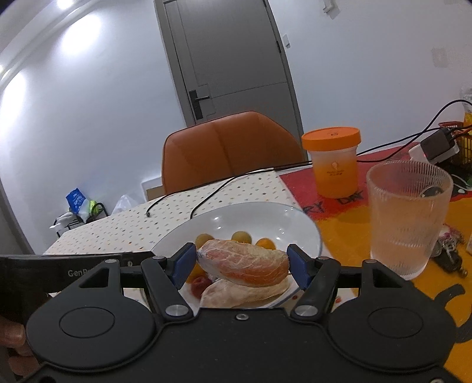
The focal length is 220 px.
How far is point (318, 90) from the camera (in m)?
1.19
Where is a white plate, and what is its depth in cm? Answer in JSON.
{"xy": [284, 224], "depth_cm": 27.4}
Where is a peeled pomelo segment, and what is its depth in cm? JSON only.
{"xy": [248, 265], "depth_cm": 11.4}
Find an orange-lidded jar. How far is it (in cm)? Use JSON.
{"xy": [332, 148], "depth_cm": 30.8}
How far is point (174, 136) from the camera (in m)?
0.67
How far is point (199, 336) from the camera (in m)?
0.05
